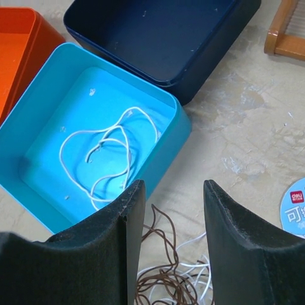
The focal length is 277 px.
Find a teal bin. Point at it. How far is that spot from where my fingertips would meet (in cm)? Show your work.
Where the fingertips would meet: pixel (173, 185), depth ≈ 15.0 cm
Teal bin: pixel (42, 127), depth ≈ 37.4 cm
Ahead = object depth - fingertip depth = 37.4 - 15.0 = 22.4 cm
Right of the fingertips ≈ -18.1 cm
Down from the fingertips ≈ -5.6 cm
Total distance = sqrt(ahead^2 + right^2 + down^2) = sqrt(22.4^2 + (-18.1)^2 + (-5.6)^2) = 29.3 cm
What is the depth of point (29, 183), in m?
0.362
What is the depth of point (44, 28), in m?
0.361
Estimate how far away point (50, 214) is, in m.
0.311
